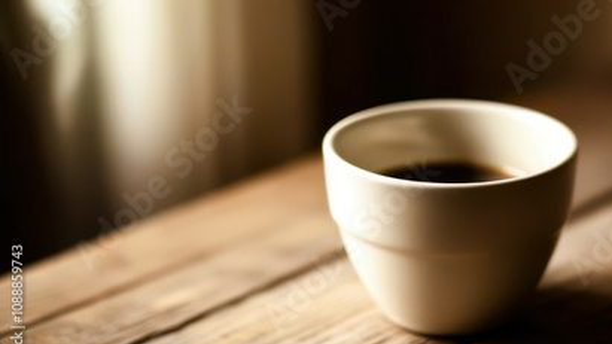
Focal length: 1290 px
Before I do anything, I need to know how wide the white ceramic cup located at (x=448, y=222) is. A rough figure will do. about 8 cm
